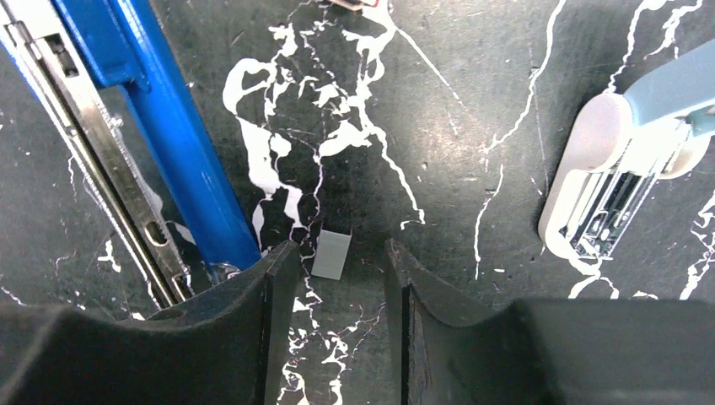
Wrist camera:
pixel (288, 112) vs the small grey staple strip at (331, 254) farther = small grey staple strip at (331, 254)
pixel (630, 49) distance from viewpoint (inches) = 5
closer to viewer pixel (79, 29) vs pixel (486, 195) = pixel (79, 29)
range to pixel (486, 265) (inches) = 6
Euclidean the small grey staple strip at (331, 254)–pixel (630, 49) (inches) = 5
